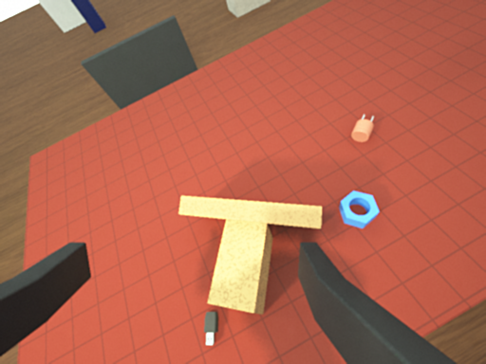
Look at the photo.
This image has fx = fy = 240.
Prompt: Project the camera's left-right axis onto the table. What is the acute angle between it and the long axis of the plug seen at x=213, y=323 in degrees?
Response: 89 degrees.

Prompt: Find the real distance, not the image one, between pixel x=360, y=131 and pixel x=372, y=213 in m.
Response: 0.127 m.

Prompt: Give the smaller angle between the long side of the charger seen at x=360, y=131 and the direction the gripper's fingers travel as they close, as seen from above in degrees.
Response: 60 degrees.

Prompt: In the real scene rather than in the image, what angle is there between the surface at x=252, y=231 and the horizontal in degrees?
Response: 0 degrees.

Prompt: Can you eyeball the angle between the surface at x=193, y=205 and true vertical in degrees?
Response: 70 degrees.

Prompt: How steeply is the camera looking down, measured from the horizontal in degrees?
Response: 58 degrees.

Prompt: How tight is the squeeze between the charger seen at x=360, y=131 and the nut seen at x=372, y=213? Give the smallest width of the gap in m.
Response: 0.096 m.

